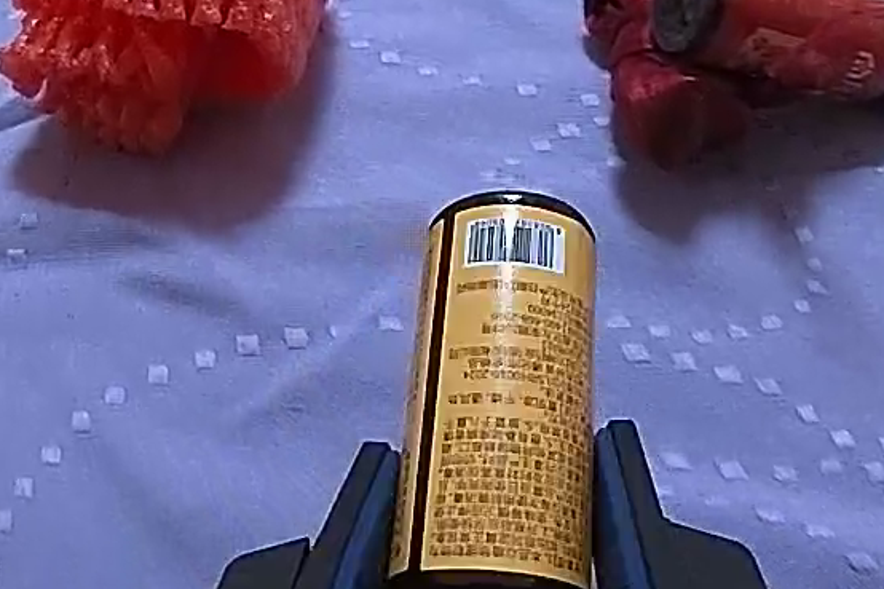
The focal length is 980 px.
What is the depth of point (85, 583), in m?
0.13
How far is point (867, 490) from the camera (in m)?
0.14
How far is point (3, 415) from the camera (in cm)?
14.7
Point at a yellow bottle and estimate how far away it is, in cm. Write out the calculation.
Pixel: (506, 390)
Opposite edges: (398, 478), (593, 479)
Size in the image = √((593 - 398)² + (479 - 478)²) = 195 px
True size ≈ 2.2 cm
Distance = focal length × true size / size in the image = 980 × 2.2 / 195 = 11.1 cm
